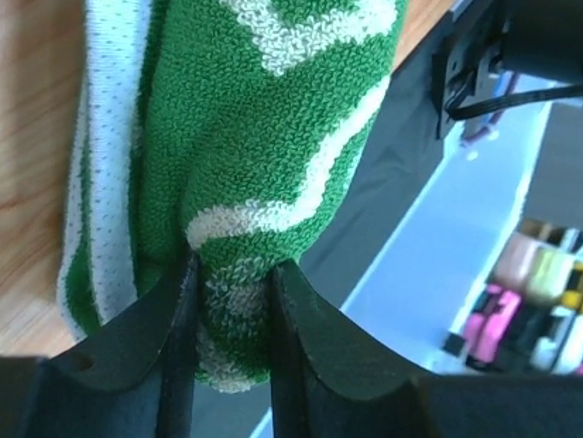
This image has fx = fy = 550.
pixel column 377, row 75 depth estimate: 133 millimetres.
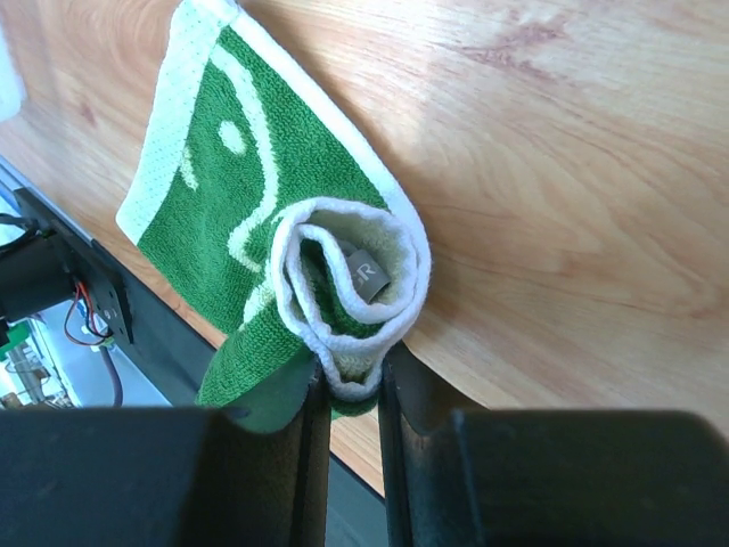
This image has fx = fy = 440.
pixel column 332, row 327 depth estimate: 127 millimetres.
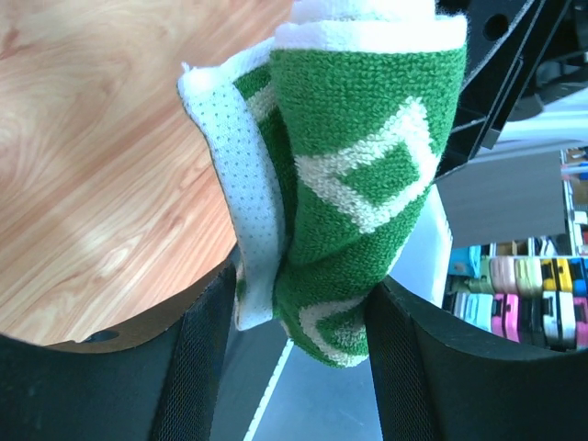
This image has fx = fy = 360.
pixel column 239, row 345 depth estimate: 320 millimetres.
